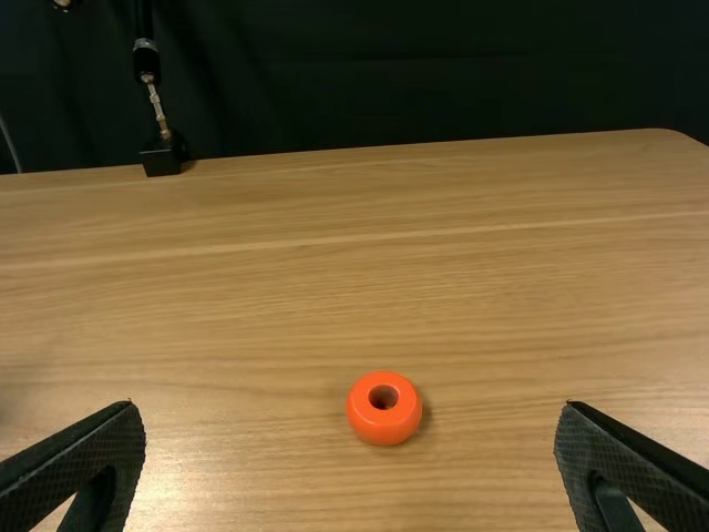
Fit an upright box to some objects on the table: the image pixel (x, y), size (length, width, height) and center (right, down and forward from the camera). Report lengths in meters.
- orange ring: [384, 408]; [0.040, 0.039, 0.021]; [0.017, 0.085, 0.247] m

